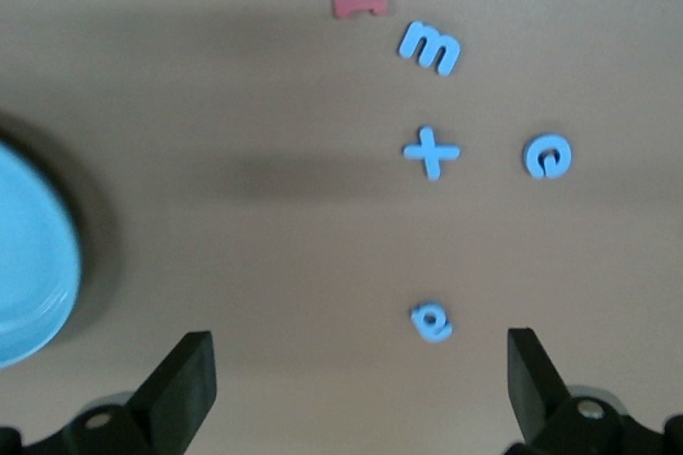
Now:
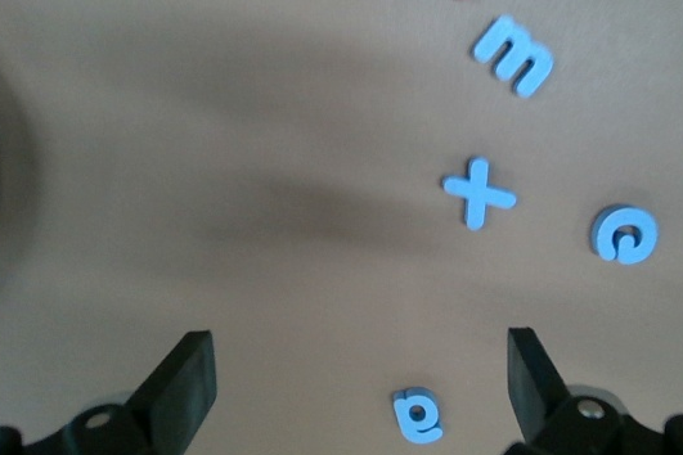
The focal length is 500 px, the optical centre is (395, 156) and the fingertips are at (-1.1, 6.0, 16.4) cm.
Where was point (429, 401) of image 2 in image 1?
[437, 309]
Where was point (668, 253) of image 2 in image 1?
[583, 160]
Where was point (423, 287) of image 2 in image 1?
[409, 228]
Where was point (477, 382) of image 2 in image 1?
[469, 287]
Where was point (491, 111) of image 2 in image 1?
[425, 90]
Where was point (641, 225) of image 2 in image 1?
[557, 146]
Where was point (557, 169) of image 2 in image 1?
[485, 120]
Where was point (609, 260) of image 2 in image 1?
[540, 177]
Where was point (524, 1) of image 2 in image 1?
[427, 6]
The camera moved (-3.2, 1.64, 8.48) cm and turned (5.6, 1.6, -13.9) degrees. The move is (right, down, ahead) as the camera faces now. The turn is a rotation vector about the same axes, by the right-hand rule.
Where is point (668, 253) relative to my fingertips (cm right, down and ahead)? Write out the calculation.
Same point in image 1: (583, 160)
Lens distortion: small
Corrected for the turn = (583, 160) rotated by (-5.6, -1.6, 13.9) degrees = (557, 252)
Disparity in x = 557 − 668 = -111 px
Pixels from centre = 557 − 395 = 162 px
Depth = (focal length × move right − pixels from centre × move ahead) / disparity = (500 × (-3.2) − 162 × 8.48) / (-111) = (-1600 − 1373.76) / (-111) = -2973.76 / (-111) = 26.8 cm
Right of the camera ≈ 14.8 cm
Down from the camera ≈ 5.3 cm
Offset = (right, down, depth) − fingertips = (14.8, 5.3, 26.8) − (-1.1, 6.0, 16.4) = (15.9, -0.7, 10.4) cm
Would closing now pinch that exact spot? no
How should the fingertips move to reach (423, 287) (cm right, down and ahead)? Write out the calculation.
Same point in image 1: (409, 228)
Lens distortion: small
Corrected for the turn = (409, 228) rotated by (-5.6, -1.6, 13.9) degrees = (371, 278)
Disparity in x = 371 − 423 = -52 px
Pixels from centre = 371 − 395 = -24 px
Depth = (focal length × move right − pixels from centre × move ahead) / disparity = (500 × (-3.2) − (-24) × 8.48) / (-52) = (-1600 − (-203.52)) / (-52) = -1396.48 / (-52) = 26.9 cm
Right of the camera = (x − centre x) × depth / focal length = (423 − 395) × 26.9 / 500 = 1.5 cm
Down from the camera = (y − centre y) × depth / focal length = (287 − 156) × 26.9 / 500 = 7.0 cm
Offset = (right, down, depth) − fingertips = (1.5, 7.0, 26.9) − (-1.1, 6.0, 16.4) = (2.6, 1.0, 10.5) cm
Would closing now pinch that exact spot? no
